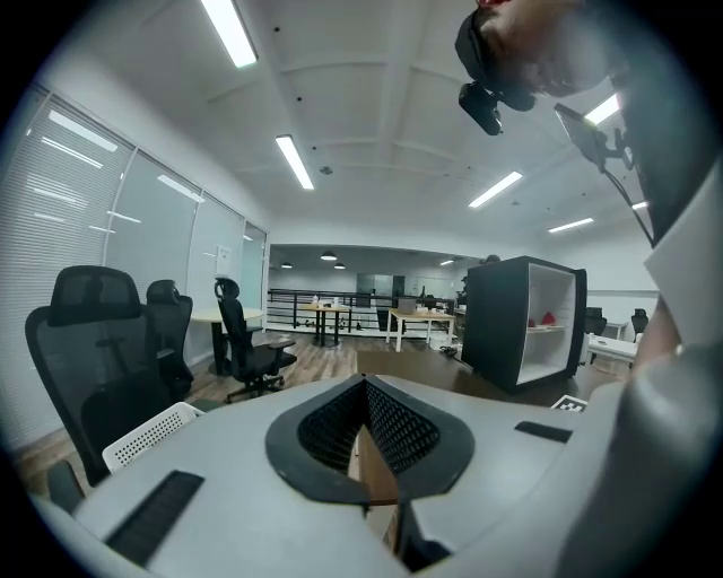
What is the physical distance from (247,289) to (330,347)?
210.6 cm

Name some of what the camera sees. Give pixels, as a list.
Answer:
- black fridge (525, 322)

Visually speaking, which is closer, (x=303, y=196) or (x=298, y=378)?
(x=298, y=378)

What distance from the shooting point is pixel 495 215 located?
3.798 meters

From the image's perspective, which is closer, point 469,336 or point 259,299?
point 469,336

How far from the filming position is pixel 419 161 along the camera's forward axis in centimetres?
283.2

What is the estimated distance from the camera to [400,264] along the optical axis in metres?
5.395

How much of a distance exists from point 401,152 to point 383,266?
3282 mm

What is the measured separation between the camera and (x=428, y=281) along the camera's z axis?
535.3 cm

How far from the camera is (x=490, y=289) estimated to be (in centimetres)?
60.8

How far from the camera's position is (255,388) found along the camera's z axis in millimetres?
1347

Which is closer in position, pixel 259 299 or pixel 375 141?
pixel 375 141

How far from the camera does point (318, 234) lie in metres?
3.817

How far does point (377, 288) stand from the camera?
17.494ft

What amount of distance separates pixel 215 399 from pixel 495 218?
6.530m

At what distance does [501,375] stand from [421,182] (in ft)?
13.698

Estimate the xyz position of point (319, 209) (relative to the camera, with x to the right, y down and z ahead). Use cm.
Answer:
(-100.3, -198.7, 375.5)

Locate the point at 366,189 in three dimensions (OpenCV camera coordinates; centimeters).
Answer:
(12.2, -248.2, 370.4)
